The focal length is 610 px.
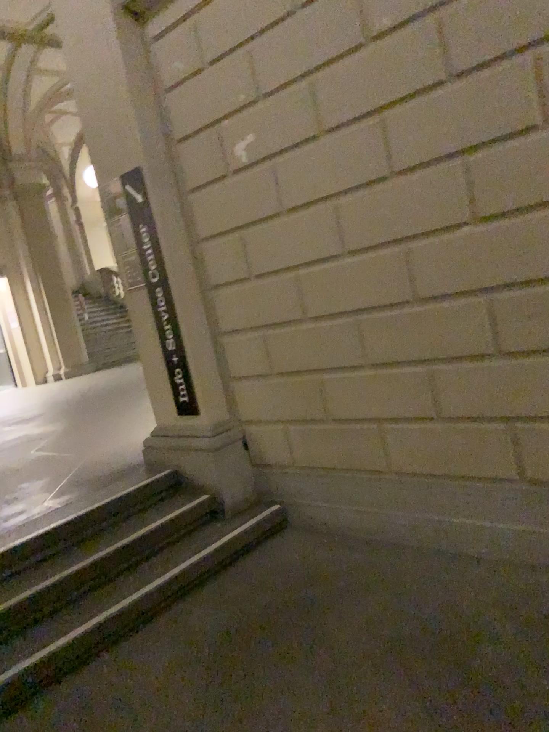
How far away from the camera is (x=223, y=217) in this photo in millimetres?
3400

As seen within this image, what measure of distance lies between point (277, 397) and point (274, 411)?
3.8 inches

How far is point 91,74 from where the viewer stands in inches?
143

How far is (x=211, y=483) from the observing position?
367 cm

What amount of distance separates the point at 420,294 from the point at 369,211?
45 centimetres

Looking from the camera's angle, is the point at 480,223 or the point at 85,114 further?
the point at 85,114

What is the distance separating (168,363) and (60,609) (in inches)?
60.4

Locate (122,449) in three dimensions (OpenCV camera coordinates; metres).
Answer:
(-1.17, 0.71, 4.75)

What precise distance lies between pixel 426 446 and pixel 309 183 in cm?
138

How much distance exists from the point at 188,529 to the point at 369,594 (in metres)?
1.21

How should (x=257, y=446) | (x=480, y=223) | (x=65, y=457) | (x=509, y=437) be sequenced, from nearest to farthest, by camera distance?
1. (x=480, y=223)
2. (x=509, y=437)
3. (x=257, y=446)
4. (x=65, y=457)

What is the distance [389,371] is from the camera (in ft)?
9.55

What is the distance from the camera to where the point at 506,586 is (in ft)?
8.17

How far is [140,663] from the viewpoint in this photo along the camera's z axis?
2496 mm

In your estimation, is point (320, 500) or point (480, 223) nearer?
point (480, 223)

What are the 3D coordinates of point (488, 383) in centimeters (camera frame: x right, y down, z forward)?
(92, 11, 259)

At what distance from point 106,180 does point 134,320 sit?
2.91 feet

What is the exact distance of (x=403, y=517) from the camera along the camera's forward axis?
10.0ft

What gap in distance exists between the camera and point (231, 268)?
11.3ft

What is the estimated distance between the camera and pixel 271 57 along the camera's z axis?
9.62ft

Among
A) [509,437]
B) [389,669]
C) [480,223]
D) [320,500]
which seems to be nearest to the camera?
[389,669]

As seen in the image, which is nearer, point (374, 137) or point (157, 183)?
point (374, 137)

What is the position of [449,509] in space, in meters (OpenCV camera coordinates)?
(0.83, 0.71, 2.87)
